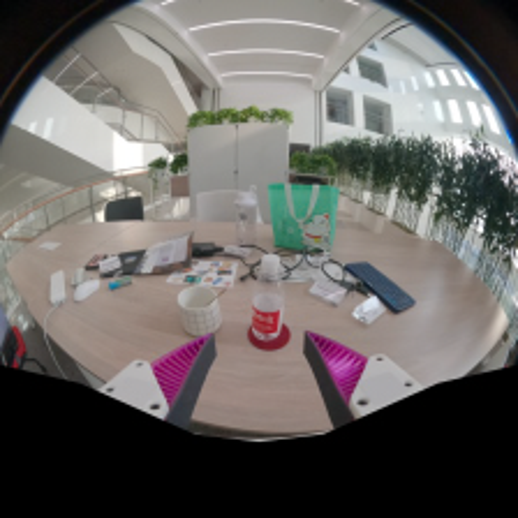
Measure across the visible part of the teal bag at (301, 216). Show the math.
Actual span ≈ 23.7 cm
Edges: (271, 216), (334, 216)
Span in pixels = 334 − 271 = 63 px
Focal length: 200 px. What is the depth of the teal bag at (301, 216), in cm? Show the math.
Distance = focal length × actual span ÷ span in pixels = 200 × 23.7 ÷ 63 = 75.2 cm
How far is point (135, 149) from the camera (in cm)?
346.9
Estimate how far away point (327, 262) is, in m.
0.69
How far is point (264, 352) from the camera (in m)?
0.36
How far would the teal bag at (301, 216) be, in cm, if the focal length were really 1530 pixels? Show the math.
Distance = focal length × actual span ÷ span in pixels = 1530 × 23.7 ÷ 63 = 575.6 cm
